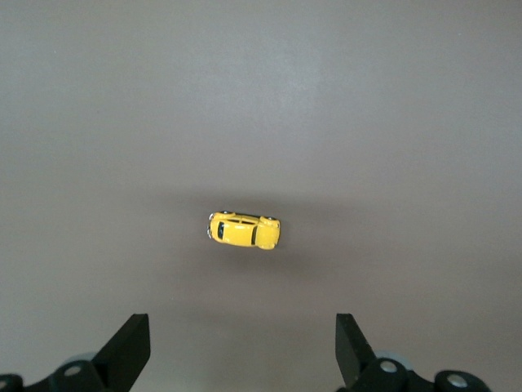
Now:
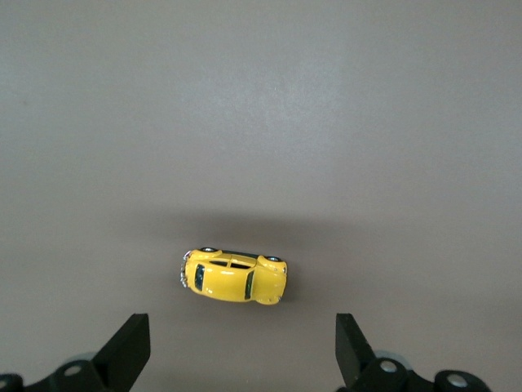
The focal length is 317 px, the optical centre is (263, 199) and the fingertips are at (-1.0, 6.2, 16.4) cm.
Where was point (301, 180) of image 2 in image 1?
[290, 163]
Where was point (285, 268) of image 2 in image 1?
[278, 224]
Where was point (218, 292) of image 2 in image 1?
[233, 240]
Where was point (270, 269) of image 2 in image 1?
[268, 225]
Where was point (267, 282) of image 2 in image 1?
[266, 234]
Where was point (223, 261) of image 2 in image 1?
[236, 219]
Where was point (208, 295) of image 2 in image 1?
[227, 242]
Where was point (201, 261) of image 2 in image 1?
[222, 220]
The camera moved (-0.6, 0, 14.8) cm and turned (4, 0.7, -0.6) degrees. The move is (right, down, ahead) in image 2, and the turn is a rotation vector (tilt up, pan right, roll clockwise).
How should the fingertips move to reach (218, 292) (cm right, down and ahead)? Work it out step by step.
Same point in image 1: (233, 240)
Lens distortion: small
Without the rotation = (233, 240) rotated by (-4, -0.7, 0.6) degrees = (228, 262)
Disparity in y = 262 - 292 = -30 px
Pixels from centre = 262 - 199 = 63 px
Depth = (focal length × move down - pixels from centre × move ahead) / disparity = (317 × 0 - 63 × 14.8) / (-30) = (0 - 932.4) / (-30) = -932.4 / (-30) = 31.1 cm
Right of the camera = (x - centre x) × depth / focal length = (218 - 263) × 31.1 / 317 = -4.4 cm
Down from the camera = (y - centre y) × depth / focal length = (292 - 199) × 31.1 / 317 = 9.1 cm
Offset = (right, down, depth) - fingertips = (-4.4, 9.1, 31.1) - (-1.0, 6.2, 16.4) = (-3.4, 2.9, 14.7) cm
Is that point where the fingertips would close? no
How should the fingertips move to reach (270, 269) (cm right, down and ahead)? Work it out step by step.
Same point in image 1: (268, 225)
Lens distortion: small
Without the rotation = (268, 225) rotated by (-4, -0.7, 0.6) degrees = (264, 247)
Disparity in y = 247 - 269 = -22 px
Pixels from centre = 247 - 199 = 48 px
Depth = (focal length × move down - pixels from centre × move ahead) / disparity = (317 × 0 - 48 × 14.8) / (-22) = (0 - 710.4) / (-22) = -710.4 / (-22) = 32.3 cm
Right of the camera = (x - centre x) × depth / focal length = (270 - 263) × 32.3 / 317 = 0.7 cm
Down from the camera = (y - centre y) × depth / focal length = (269 - 199) × 32.3 / 317 = 7.1 cm
Offset = (right, down, depth) - fingertips = (0.7, 7.1, 32.3) - (-1.0, 6.2, 16.4) = (1.7, 0.9, 15.9) cm
Is that point where the fingertips would close? no
